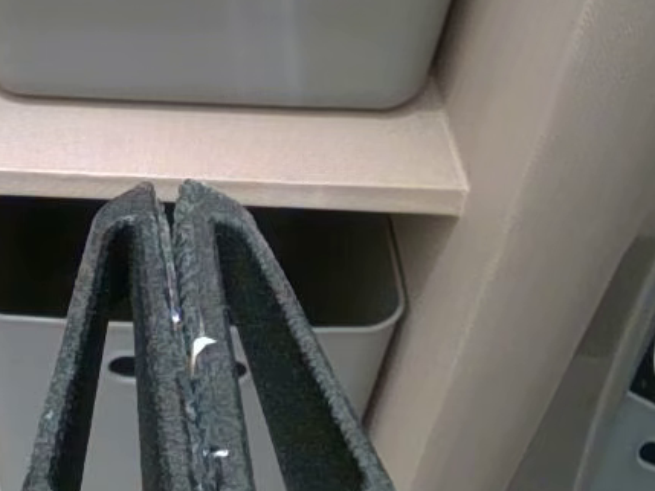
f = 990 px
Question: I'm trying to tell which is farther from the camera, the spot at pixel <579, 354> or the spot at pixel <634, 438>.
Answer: the spot at pixel <579, 354>

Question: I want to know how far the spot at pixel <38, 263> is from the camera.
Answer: 70.1 centimeters

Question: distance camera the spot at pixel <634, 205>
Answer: 45.2 centimeters

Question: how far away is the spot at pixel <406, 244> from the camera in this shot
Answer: 60.3 centimeters

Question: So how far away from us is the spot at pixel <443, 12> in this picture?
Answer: 50.6 centimeters

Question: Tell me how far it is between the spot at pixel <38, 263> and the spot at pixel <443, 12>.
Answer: 35.0 centimeters

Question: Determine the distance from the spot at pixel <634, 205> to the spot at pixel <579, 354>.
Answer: 9.0 centimeters

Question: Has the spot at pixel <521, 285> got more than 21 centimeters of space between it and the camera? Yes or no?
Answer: yes

